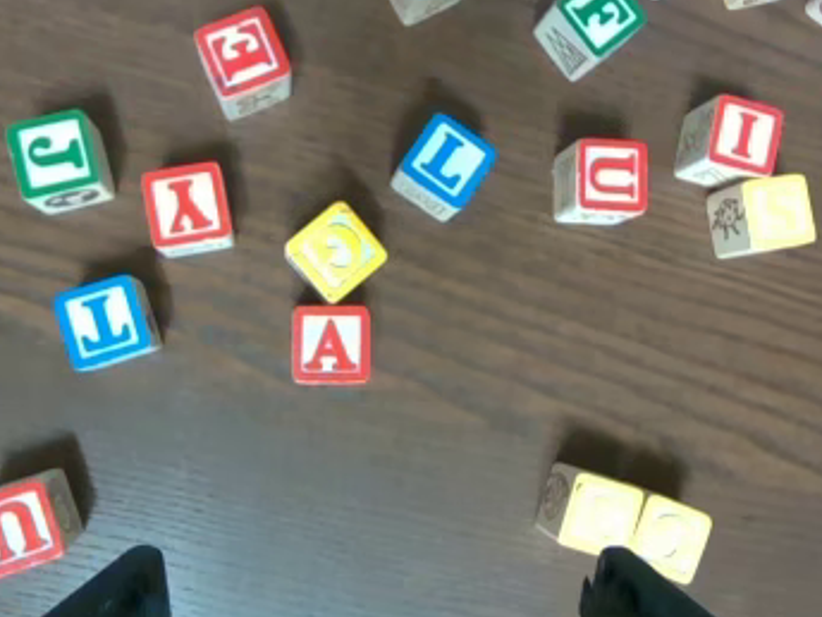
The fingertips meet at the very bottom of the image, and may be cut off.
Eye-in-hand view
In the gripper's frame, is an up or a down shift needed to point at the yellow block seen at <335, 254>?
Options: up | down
down
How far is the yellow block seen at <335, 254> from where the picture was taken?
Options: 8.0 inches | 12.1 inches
12.1 inches
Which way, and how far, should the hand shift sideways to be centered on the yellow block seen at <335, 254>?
0.5 inches to the left
